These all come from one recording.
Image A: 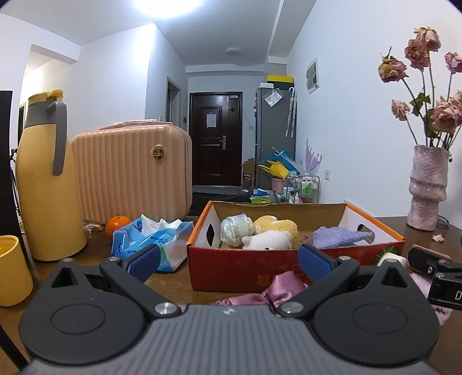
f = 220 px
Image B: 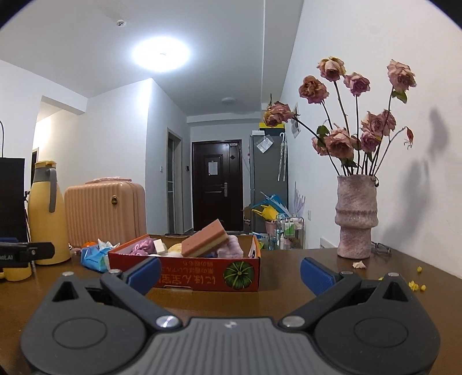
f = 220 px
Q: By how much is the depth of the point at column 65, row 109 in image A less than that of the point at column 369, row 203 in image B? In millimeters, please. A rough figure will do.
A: 247
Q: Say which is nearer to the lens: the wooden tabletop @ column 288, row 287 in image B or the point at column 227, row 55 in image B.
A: wooden tabletop @ column 288, row 287 in image B
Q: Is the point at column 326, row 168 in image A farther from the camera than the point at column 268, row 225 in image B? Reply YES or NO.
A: NO
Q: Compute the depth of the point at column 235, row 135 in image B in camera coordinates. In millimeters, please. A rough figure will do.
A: 4783
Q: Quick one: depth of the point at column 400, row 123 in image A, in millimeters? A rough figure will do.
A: 761
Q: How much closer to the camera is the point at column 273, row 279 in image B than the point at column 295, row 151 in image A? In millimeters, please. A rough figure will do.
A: 2447
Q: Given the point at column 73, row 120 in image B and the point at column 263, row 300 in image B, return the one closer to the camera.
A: point at column 263, row 300 in image B
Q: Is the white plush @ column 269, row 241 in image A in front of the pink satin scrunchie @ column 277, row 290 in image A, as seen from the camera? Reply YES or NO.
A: NO
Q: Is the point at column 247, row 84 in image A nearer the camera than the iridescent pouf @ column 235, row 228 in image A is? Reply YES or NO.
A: NO
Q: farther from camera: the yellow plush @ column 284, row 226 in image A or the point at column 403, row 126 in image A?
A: point at column 403, row 126 in image A
